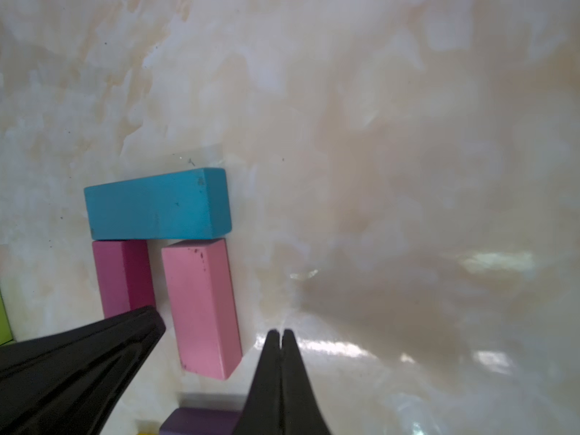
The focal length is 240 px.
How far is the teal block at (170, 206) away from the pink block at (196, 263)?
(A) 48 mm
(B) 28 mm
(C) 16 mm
B
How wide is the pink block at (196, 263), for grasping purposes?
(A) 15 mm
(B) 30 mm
B
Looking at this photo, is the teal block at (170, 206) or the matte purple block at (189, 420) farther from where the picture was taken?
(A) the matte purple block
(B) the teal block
A
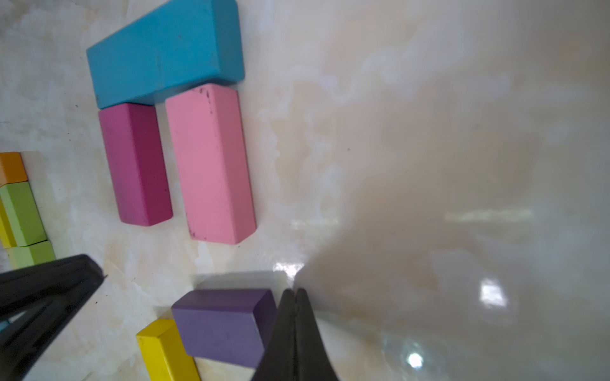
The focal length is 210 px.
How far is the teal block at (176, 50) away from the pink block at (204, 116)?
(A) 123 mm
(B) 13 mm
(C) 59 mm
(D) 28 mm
D
